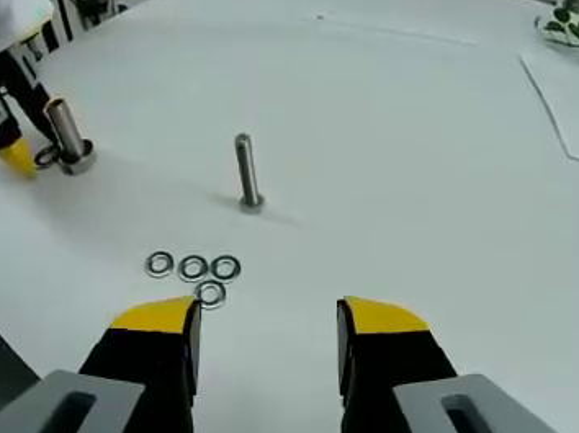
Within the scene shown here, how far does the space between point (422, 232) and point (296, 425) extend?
145mm

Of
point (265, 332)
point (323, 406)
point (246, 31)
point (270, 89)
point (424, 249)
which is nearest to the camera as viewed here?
point (323, 406)

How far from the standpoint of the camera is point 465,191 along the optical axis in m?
0.24

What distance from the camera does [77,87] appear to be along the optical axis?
390 millimetres

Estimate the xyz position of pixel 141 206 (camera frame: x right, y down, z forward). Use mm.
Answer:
(-112, -5, 246)

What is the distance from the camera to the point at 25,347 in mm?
165

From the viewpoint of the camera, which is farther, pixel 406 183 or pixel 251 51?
pixel 251 51

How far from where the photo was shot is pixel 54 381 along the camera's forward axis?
0.195ft

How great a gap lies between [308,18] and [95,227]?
18.46 inches

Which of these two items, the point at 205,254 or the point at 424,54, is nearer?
the point at 205,254

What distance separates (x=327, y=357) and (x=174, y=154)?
20.8 cm

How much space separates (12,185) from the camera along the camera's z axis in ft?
0.86

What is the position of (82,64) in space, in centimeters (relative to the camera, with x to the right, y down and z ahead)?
(-33.1, -23.3, 44.1)

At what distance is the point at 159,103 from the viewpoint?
0.34m

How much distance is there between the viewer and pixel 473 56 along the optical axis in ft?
1.32

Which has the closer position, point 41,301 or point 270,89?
point 41,301

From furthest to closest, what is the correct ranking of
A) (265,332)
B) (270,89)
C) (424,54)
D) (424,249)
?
(424,54) > (270,89) > (424,249) > (265,332)

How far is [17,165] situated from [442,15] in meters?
0.69

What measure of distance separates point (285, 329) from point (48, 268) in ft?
0.56

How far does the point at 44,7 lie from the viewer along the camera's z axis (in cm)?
17.7

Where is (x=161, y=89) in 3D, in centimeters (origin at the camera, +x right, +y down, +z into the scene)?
(-15.0, -14.7, 36.5)

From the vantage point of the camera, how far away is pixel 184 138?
11.78 inches

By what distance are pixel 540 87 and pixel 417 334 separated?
1.424 ft
